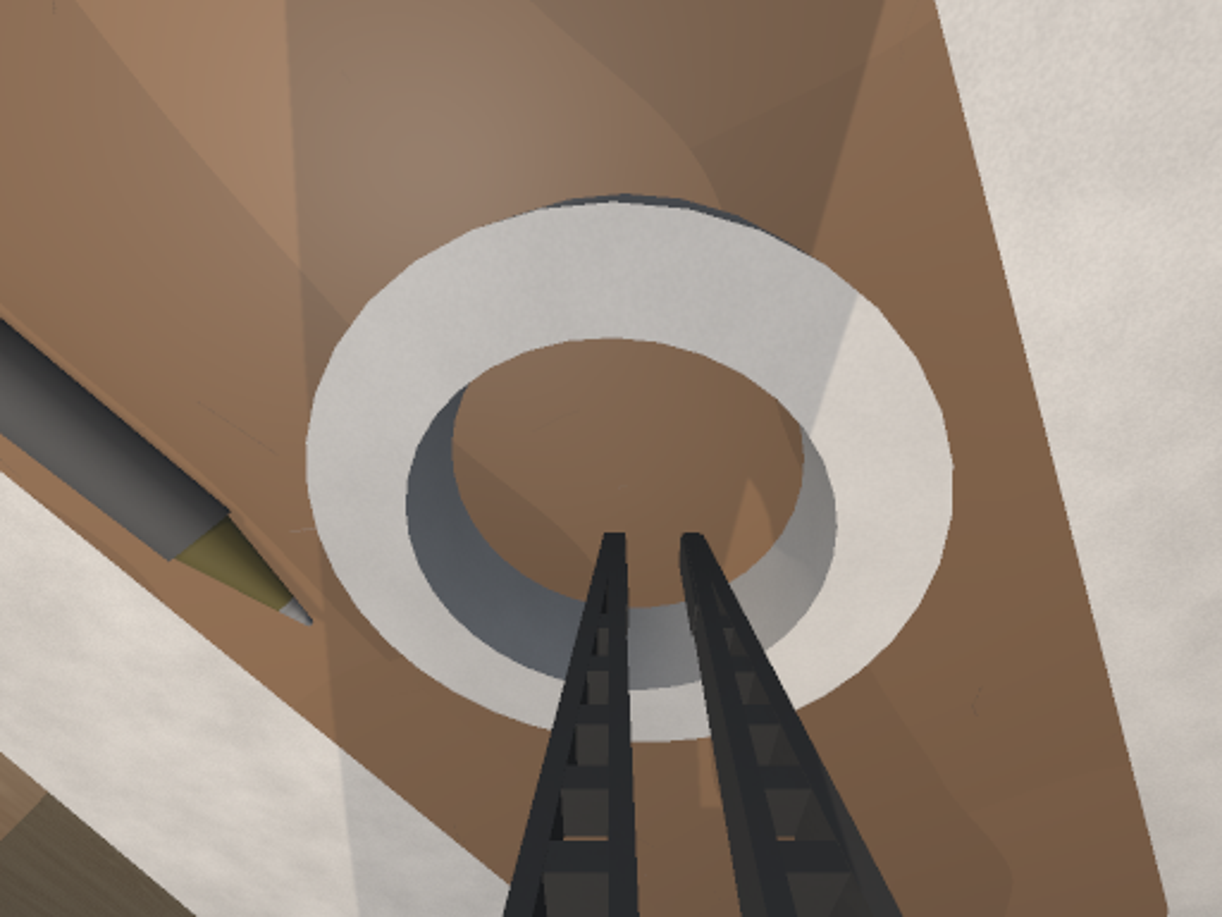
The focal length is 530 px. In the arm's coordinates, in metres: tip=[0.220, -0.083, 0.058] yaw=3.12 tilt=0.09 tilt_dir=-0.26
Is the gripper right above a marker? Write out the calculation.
Marker: at (127, 474)
Going straight down, the gripper lands at: (653, 515)
Error right in the image ~ -0.110 m
Error up in the image ~ 0.012 m
Image right, in the arm's axes = (cos(yaw), sin(yaw)) = (cos(3.12), sin(3.12)) = (-1.000, 0.022)
Image up, in the arm's axes = (-sin(yaw), cos(yaw)) = (-0.022, -1.000)
Move = error right * image right + error up * image up = -0.110 * (-1.000, 0.022) + 0.012 * (-0.022, -1.000) = (0.110, -0.014) m
Target = tip + move = (0.220, -0.083) + (0.110, -0.014) = (0.330, -0.097) m
Distance to move = sqrt(0.110**2 + (-0.014)**2) = 0.111 m
Lined up (within 0.02 m)? 0.111 >= 0.02, so no
